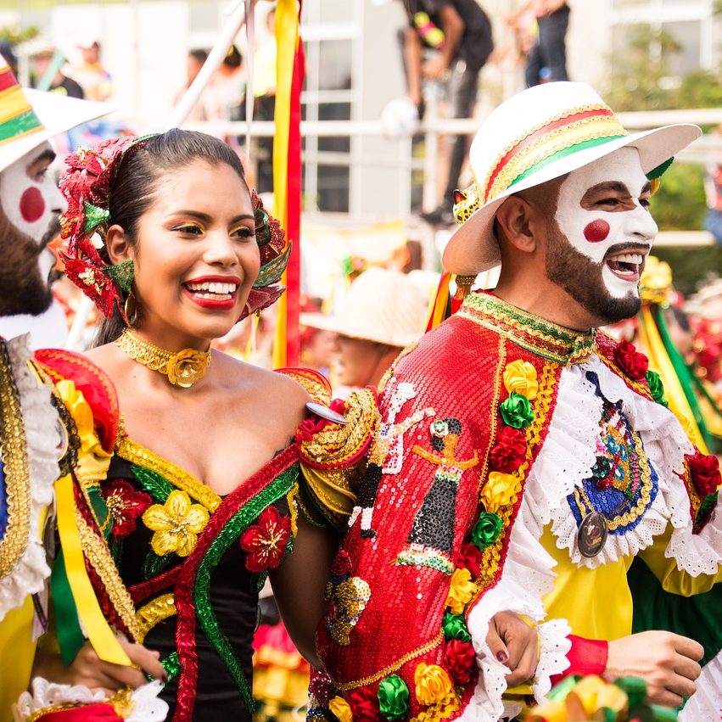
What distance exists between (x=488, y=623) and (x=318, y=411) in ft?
1.86

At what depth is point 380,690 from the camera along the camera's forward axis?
2.32 metres

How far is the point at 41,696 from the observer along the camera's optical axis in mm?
1896

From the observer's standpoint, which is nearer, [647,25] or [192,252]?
[192,252]

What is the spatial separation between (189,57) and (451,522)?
29.4 feet

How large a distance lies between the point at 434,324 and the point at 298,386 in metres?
0.64

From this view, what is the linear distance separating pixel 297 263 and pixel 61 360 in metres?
1.12

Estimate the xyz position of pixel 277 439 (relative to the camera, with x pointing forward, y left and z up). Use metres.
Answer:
(2.47, 0.18, -0.17)

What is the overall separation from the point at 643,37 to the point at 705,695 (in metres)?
19.8

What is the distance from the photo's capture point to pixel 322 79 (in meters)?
21.3

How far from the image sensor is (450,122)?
26.8 ft

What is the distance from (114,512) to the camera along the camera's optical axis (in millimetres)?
2195

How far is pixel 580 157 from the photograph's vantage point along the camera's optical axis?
2588 mm

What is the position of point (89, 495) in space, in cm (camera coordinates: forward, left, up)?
(212, 49, -24)

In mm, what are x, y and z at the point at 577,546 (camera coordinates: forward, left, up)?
(2592, -477, -410)

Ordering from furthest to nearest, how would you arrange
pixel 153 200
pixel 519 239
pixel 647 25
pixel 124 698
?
pixel 647 25
pixel 519 239
pixel 153 200
pixel 124 698

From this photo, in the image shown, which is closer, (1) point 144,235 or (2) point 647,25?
(1) point 144,235

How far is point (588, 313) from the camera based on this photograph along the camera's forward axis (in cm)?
270

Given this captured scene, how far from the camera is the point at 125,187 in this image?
2359mm

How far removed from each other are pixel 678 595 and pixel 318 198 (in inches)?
723

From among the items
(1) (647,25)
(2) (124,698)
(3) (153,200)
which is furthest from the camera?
(1) (647,25)

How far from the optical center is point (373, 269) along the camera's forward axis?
490 centimetres

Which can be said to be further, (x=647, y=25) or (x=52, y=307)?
(x=647, y=25)
